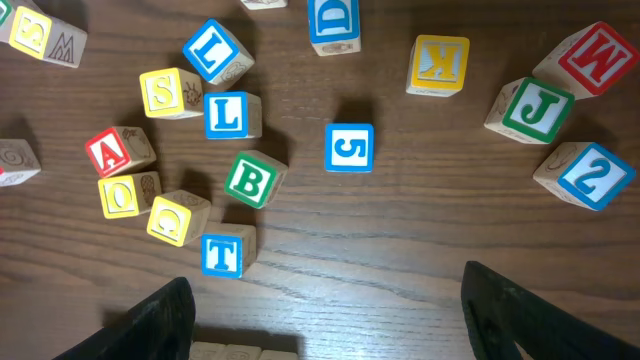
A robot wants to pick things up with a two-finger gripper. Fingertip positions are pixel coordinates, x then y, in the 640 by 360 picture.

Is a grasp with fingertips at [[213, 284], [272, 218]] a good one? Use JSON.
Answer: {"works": true}

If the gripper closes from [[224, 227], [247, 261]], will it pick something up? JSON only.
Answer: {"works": false, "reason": "too_narrow"}

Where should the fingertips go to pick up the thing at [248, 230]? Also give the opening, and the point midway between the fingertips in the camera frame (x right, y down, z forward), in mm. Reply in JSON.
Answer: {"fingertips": [[217, 214], [254, 274]], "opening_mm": 54, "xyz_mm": [-62, 51, 248]}

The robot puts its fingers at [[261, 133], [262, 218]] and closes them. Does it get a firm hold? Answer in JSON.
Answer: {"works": false, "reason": "blocked"}

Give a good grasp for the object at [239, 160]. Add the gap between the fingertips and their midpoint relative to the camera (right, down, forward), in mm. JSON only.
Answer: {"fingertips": [[231, 159], [293, 193]], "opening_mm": 54, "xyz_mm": [-40, -2, 239]}

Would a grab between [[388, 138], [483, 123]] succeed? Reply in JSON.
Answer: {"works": false, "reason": "misses"}

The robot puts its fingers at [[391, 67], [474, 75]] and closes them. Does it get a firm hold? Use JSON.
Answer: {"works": true}

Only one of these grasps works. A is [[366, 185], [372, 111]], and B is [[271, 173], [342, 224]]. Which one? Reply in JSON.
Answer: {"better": "A", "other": "misses"}

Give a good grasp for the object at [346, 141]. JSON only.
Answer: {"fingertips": [[314, 147], [389, 147]]}

